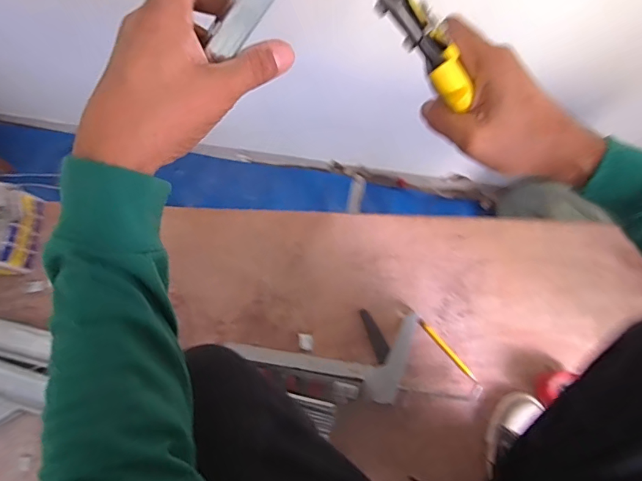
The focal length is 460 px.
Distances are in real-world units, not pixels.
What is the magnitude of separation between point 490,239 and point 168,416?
2.043 ft

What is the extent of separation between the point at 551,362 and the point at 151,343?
2.099 ft

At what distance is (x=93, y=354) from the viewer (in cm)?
28.4

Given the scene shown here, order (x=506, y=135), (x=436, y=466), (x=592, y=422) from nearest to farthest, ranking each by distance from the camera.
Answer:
(x=506, y=135) < (x=592, y=422) < (x=436, y=466)

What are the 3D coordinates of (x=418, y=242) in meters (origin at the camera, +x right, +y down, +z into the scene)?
(0.168, 0.003, 0.790)

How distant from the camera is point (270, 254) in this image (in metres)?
0.787

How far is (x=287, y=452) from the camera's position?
0.413 meters

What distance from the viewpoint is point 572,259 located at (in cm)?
77.6

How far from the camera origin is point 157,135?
0.914ft

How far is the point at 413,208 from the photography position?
1528 millimetres

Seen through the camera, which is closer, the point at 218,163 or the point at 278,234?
the point at 278,234

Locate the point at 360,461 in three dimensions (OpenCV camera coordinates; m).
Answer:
(0.059, 0.327, 0.696)

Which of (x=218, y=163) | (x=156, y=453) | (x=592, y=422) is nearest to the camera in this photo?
(x=156, y=453)

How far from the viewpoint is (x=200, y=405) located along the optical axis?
387mm

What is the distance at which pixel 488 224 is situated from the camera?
791 millimetres

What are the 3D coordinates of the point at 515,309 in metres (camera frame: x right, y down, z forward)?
(0.322, 0.114, 0.764)

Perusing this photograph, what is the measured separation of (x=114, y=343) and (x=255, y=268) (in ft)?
1.619

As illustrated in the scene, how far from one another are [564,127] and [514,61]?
0.064 m

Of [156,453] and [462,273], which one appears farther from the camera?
[462,273]

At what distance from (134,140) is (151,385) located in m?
0.156

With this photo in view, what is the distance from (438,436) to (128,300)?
590mm

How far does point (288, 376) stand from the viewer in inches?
27.49

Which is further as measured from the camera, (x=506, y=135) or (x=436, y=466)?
(x=436, y=466)
